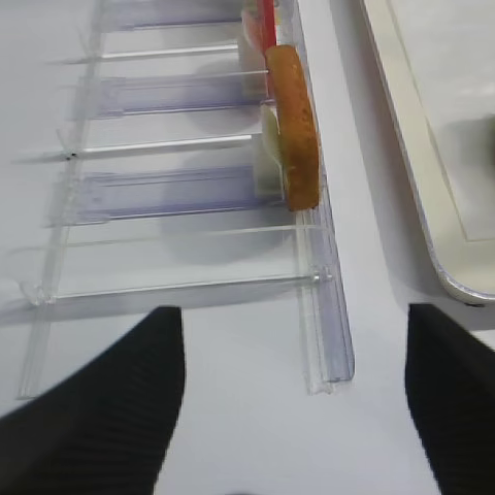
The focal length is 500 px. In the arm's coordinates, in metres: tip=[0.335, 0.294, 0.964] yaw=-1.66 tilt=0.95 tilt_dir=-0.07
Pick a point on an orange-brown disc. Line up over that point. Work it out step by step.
Orange-brown disc: pixel (293, 130)
Going straight down, the gripper lands at: (303, 461)
Gap right in the picture ≈ -0.002 m
Gap up in the picture ≈ 0.152 m
Picture right, in the arm's axes = (cos(yaw), sin(yaw)) = (cos(-1.66), sin(-1.66)) = (-0.089, -0.996)
Picture up, in the arm's axes = (-sin(yaw), cos(yaw)) = (0.996, -0.089)
Move = gap right * picture right + gap up * picture up = -0.002 * (-0.089, -0.996) + 0.152 * (0.996, -0.089) = (0.152, -0.012) m
Target = tip + move = (0.335, 0.294) + (0.152, -0.012) = (0.487, 0.282) m
Length of the move = sqrt(0.152^2 + (-0.012)^2) = 0.152 m
Lined up before the move (within 0.02 m)? 0.152 >= 0.02, so no
